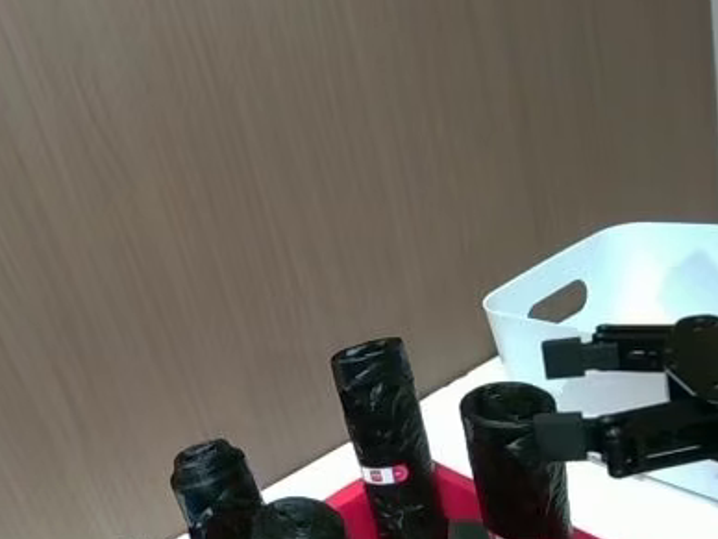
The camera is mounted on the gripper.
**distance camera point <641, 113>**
81 cm

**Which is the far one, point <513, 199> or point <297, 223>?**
point <513, 199>

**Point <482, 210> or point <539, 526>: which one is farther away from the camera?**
point <482, 210>

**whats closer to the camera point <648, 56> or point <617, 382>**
point <617, 382>

